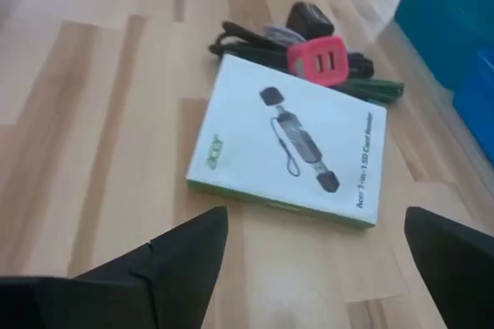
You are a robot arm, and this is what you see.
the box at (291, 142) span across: 116 millimetres
